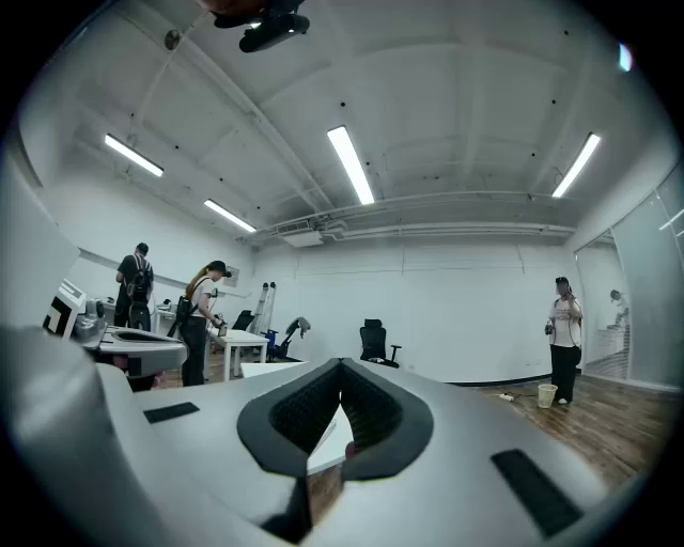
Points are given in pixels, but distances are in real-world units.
Question: Give me the direct distance from pixel column 226, row 290 to pixel column 444, row 149.
Answer: 5.33 meters or so.

Question: In this picture, how far from the camera is pixel column 444, row 149?
Answer: It's roughly 1.86 meters from the lens.

Question: Which of pixel column 389, row 309 and pixel column 371, row 192 is at the greater distance from the camera?
Answer: I'd go with pixel column 389, row 309.

